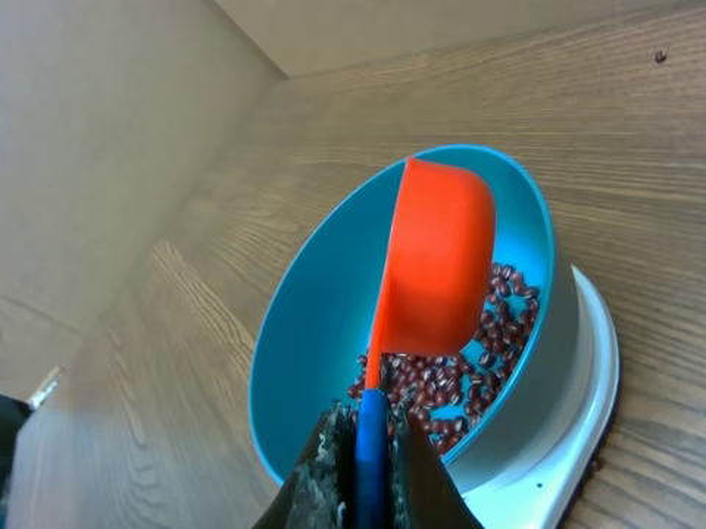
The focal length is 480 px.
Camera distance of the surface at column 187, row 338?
601mm
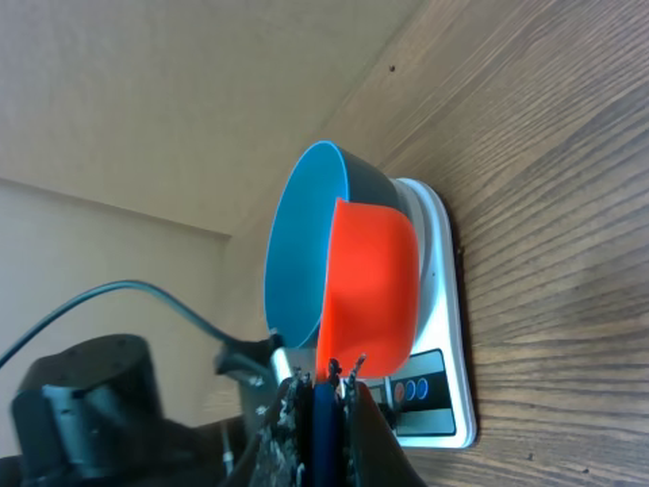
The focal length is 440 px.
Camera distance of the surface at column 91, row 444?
236mm
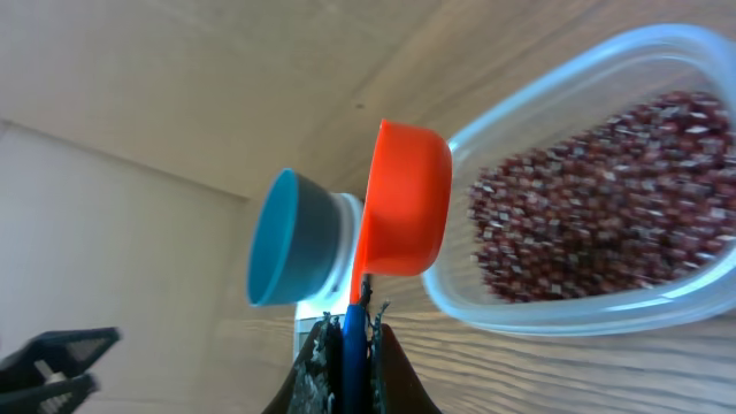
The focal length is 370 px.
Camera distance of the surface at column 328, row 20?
511mm
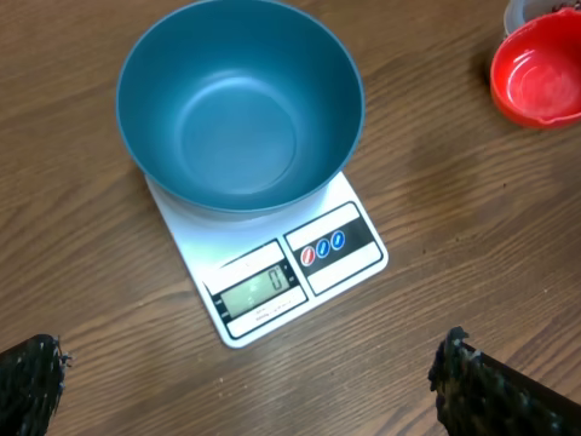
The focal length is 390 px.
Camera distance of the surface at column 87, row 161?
343mm
